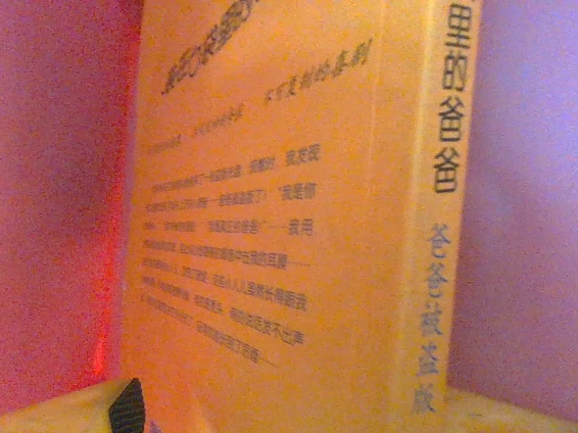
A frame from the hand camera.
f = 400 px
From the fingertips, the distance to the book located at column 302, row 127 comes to six centimetres.
